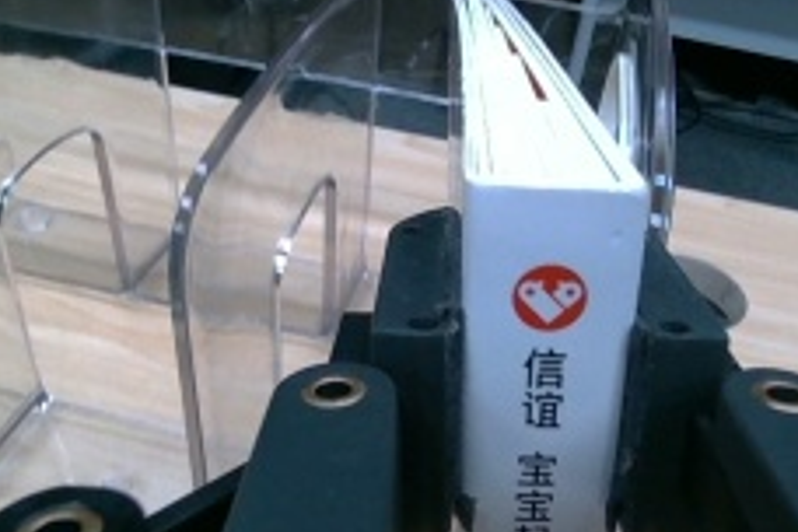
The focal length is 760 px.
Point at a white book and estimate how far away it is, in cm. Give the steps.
Location: (554, 208)
Edge pixels: (467, 332), (628, 332)
Size in the image = 628 - 467 = 161 px
Physical size ≈ 1.6 cm
Depth = focal length × physical size / size in the image = 760 × 1.6 / 161 = 7.6 cm
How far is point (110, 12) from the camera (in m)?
0.237
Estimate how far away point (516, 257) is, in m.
0.073
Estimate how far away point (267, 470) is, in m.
0.061
